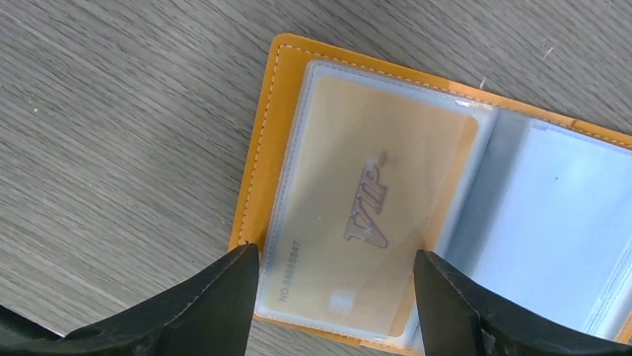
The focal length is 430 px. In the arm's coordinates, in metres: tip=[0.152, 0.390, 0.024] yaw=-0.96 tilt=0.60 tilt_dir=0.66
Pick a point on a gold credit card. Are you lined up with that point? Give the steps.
Gold credit card: at (377, 156)
Spot straight below the gripper: (332, 258)
Error right in the picture ~ 0.014 m
Error up in the picture ~ 0.036 m
Picture right, in the arm's axes = (cos(yaw), sin(yaw)) = (cos(-0.96), sin(-0.96)) = (0.574, -0.819)
Picture up, in the arm's axes = (-sin(yaw), cos(yaw)) = (0.819, 0.574)
Move = error right * picture right + error up * picture up = 0.014 * (0.574, -0.819) + 0.036 * (0.819, 0.574) = (0.038, 0.009) m
Target = tip + move = (0.152, 0.390) + (0.038, 0.009) = (0.190, 0.399) m
Distance to move = sqrt(0.038**2 + 0.009**2) = 0.039 m
Lined up (within 0.02 m)? 0.039 >= 0.02, so no
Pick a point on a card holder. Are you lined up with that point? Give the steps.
Card holder: at (406, 163)
Spot straight below the gripper: (332, 258)
Error right in the picture ~ 0.025 m
Error up in the picture ~ 0.034 m
Picture right, in the arm's axes = (cos(yaw), sin(yaw)) = (cos(-0.96), sin(-0.96)) = (0.574, -0.819)
Picture up, in the arm's axes = (-sin(yaw), cos(yaw)) = (0.819, 0.574)
Move = error right * picture right + error up * picture up = 0.025 * (0.574, -0.819) + 0.034 * (0.819, 0.574) = (0.042, -0.001) m
Target = tip + move = (0.152, 0.390) + (0.042, -0.001) = (0.194, 0.389) m
Distance to move = sqrt(0.042**2 + (-0.001)**2) = 0.042 m
Lined up (within 0.02 m)? 0.042 >= 0.02, so no
